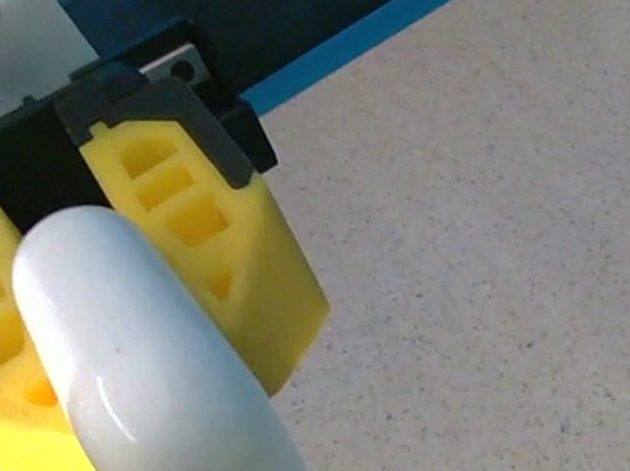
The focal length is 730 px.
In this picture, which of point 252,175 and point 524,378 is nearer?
point 252,175

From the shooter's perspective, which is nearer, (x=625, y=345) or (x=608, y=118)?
(x=625, y=345)

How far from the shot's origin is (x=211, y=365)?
0.095 metres

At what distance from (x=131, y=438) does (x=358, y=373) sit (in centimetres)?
43.3

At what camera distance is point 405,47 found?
2.423 ft

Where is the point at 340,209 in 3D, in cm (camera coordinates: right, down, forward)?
(2.3, -2.2, 62.8)

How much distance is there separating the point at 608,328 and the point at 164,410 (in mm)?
423

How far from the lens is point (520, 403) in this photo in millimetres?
450

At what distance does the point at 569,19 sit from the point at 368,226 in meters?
0.281

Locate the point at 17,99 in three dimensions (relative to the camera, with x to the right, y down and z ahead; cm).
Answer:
(-6.8, -3.1, 17.6)

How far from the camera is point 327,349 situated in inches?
21.25

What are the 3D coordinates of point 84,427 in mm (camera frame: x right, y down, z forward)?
(-29, 25, 95)

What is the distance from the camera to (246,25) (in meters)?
0.784

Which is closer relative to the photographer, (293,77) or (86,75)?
(86,75)

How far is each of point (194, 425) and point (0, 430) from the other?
0.043 meters

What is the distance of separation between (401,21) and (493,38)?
12.2cm

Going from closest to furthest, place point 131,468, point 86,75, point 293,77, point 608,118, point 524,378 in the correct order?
point 131,468, point 86,75, point 524,378, point 608,118, point 293,77

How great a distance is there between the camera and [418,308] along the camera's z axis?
52.9 centimetres

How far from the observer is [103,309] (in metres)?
0.100

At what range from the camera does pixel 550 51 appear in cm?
64.8

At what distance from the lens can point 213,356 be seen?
0.096 metres

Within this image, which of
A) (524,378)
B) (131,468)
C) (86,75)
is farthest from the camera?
(524,378)

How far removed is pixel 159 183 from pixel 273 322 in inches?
1.37
